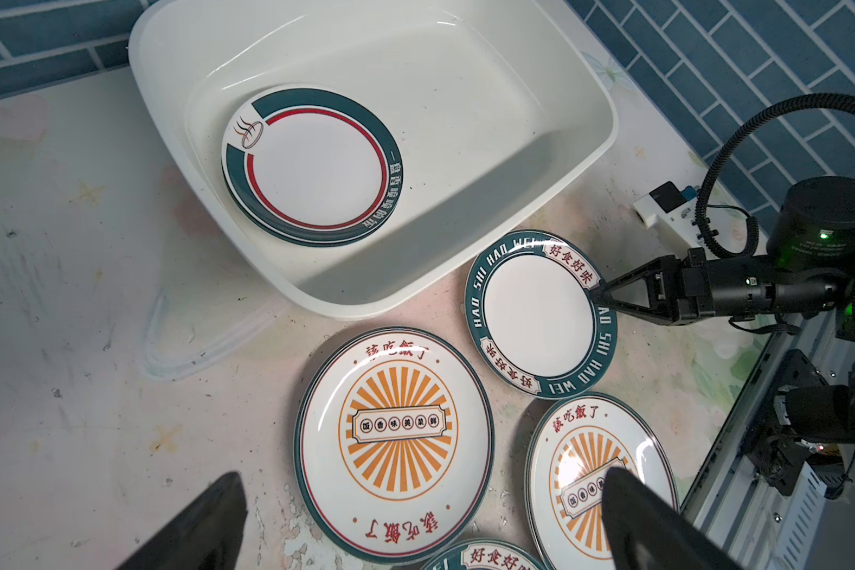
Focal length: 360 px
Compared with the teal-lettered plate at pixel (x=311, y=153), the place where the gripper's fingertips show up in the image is lower.
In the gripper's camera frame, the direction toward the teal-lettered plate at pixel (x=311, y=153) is up.
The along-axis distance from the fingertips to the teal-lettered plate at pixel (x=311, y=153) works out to 0.324 m.
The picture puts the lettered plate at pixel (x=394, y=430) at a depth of 0.334 m.
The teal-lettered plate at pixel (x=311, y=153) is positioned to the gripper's left.
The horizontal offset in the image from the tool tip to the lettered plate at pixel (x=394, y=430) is 0.028 m to the left.
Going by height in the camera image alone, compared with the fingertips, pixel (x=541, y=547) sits lower.
